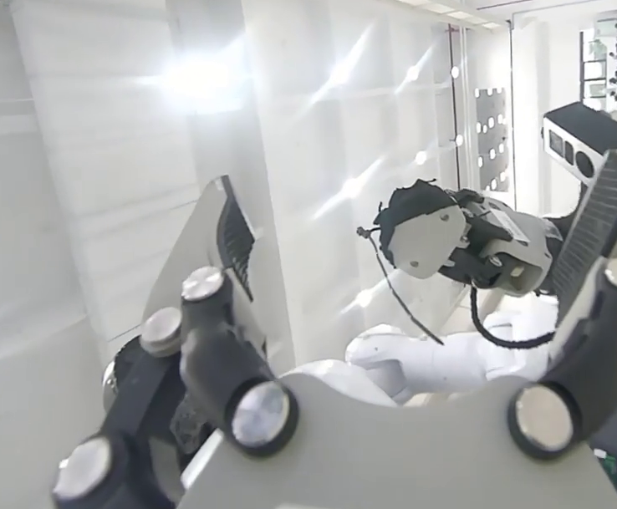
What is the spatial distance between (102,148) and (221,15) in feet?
7.184

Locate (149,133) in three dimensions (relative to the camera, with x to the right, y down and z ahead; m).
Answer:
(-1.859, -1.515, 4.892)

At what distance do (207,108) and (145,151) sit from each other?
2.954 feet

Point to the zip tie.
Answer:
[400,302]

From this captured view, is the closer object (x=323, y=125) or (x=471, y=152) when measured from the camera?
(x=323, y=125)

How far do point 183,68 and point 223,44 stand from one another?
0.616m

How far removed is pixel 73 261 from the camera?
5102 mm

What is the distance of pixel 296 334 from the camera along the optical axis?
19.368 ft

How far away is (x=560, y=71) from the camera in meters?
5.556

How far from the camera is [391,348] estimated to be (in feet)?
2.492

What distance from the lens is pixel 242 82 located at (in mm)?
4990

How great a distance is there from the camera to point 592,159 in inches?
7.38

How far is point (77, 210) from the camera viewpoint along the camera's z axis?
15.817 ft

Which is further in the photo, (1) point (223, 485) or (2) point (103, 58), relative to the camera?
(2) point (103, 58)

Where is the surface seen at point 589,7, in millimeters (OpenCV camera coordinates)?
(4931, -4282, 4805)

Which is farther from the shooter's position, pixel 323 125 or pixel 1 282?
pixel 323 125

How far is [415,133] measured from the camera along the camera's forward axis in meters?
6.663

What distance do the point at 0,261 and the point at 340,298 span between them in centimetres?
382.9
